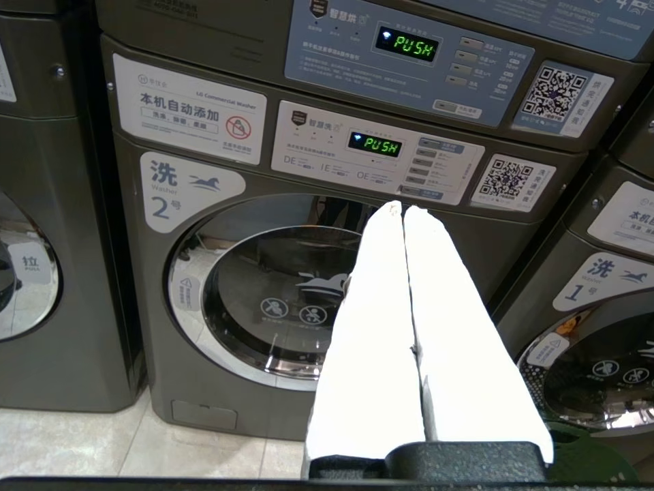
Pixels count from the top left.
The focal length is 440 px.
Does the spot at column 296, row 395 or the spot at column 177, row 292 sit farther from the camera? the spot at column 296, row 395
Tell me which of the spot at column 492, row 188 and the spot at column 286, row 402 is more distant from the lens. the spot at column 286, row 402
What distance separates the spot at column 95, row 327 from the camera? about 37.3 inches
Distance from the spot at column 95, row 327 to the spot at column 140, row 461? about 16.2 inches
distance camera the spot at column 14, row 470 about 41.7 inches
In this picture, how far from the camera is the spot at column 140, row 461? about 44.7 inches
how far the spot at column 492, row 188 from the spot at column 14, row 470 about 46.9 inches
